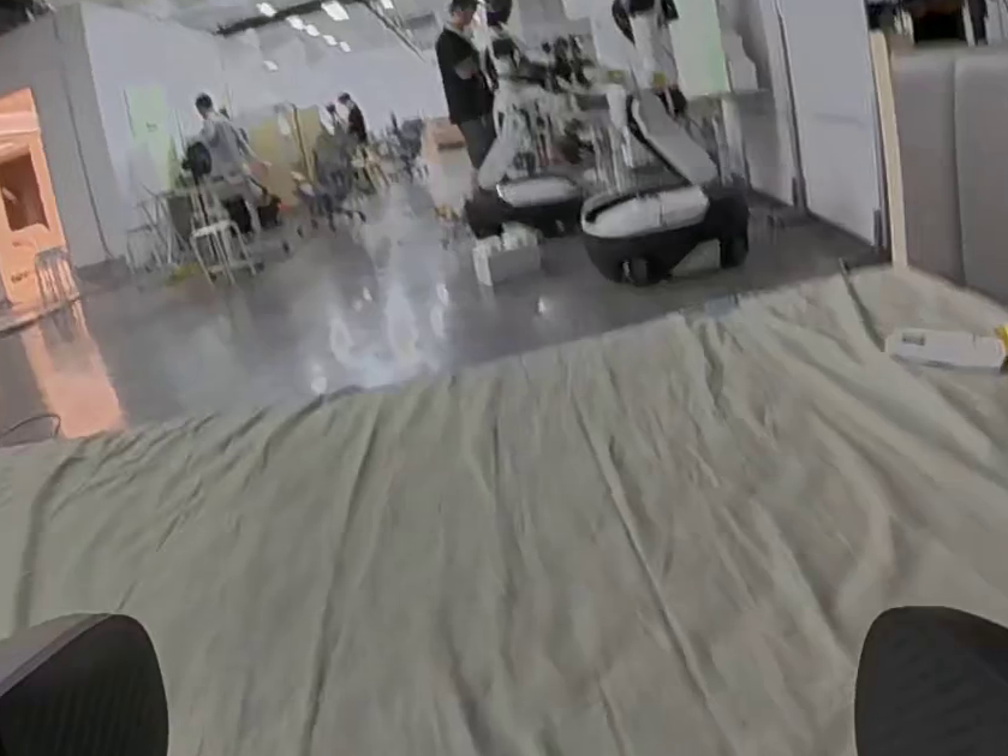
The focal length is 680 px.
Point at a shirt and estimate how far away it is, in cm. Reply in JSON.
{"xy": [467, 87], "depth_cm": 443.2}
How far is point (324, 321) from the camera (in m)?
3.521
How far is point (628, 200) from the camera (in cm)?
298.0
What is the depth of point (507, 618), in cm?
47.3
